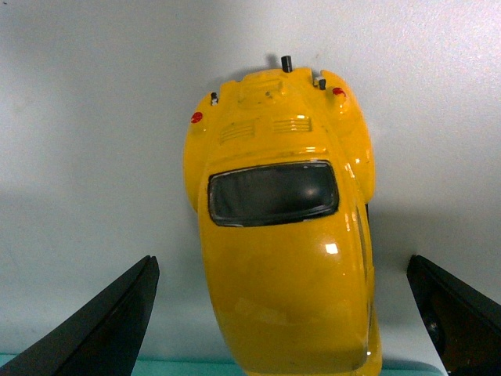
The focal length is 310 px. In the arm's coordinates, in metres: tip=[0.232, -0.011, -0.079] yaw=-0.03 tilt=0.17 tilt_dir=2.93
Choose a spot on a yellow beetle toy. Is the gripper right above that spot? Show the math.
Yellow beetle toy: at (285, 258)
Going straight down, the gripper lands at: (277, 258)
Error right in the picture ≈ 0.003 m
Error up in the picture ≈ 0.025 m
Picture right, in the arm's axes = (cos(yaw), sin(yaw)) = (cos(-0.03), sin(-0.03)) = (1.000, -0.030)
Picture up, in the arm's axes = (-sin(yaw), cos(yaw)) = (0.030, 1.000)
Move = error right × picture right + error up × picture up = 0.003 × (1.000, -0.030) + 0.025 × (0.030, 1.000) = (0.004, 0.025) m
New position = tip + move = (0.232, -0.011) + (0.004, 0.025) = (0.236, 0.014) m
Distance to move = √(0.004² + 0.025²) = 0.025 m
Lined up (within 0.02 m)? 0.025 ≥ 0.02, so no
